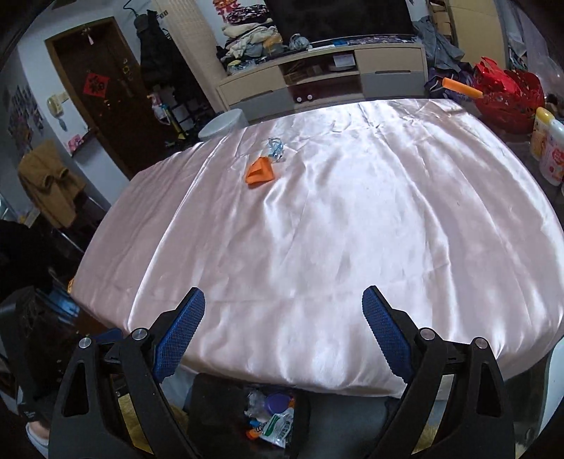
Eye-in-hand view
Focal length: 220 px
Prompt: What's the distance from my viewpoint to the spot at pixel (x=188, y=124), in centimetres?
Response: 192.8 cm

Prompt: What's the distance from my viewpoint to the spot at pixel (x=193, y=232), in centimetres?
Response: 30.9 cm

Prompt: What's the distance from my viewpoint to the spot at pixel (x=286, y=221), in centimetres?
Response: 25.8 cm

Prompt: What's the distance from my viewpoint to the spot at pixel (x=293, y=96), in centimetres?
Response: 136.3 cm

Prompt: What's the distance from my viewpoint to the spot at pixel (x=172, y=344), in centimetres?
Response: 7.2 cm

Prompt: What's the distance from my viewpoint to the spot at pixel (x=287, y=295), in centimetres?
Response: 19.8 cm

